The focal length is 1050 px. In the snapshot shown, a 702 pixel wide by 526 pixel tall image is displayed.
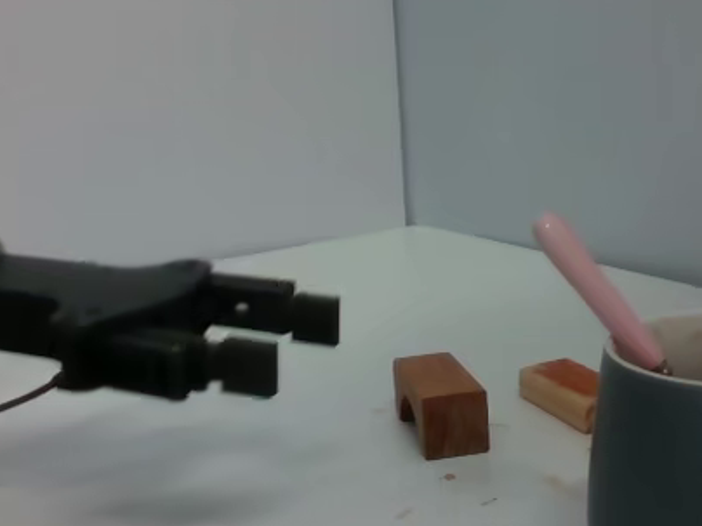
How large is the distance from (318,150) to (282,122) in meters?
0.04

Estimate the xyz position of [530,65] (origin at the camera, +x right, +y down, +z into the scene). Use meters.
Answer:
(0.139, -0.153, 0.811)

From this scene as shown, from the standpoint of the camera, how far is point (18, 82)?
81.2cm

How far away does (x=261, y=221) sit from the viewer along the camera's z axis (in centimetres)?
92.0

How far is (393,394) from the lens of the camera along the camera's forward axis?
54.4cm

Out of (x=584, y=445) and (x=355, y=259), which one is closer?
(x=584, y=445)

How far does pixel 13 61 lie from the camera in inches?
31.79

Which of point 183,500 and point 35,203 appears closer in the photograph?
point 183,500

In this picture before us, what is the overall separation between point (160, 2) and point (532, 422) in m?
0.51

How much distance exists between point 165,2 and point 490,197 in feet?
1.01

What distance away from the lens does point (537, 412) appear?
19.92 inches

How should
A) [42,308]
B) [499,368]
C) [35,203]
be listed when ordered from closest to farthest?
[42,308], [499,368], [35,203]

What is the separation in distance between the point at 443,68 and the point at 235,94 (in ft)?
0.59

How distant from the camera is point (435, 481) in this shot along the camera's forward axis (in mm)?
439

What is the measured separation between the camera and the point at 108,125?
84.7 cm

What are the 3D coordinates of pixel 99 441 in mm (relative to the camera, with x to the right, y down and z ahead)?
(-121, 87, 513)

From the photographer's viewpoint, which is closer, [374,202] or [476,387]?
[476,387]

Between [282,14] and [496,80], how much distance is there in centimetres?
19.2

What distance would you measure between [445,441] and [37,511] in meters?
0.17

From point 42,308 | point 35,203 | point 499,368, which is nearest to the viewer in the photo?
point 42,308

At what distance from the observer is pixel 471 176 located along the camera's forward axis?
90.0 cm

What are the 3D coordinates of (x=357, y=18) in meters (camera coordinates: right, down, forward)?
(0.005, -0.215, 0.923)

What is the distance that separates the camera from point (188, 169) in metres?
0.88
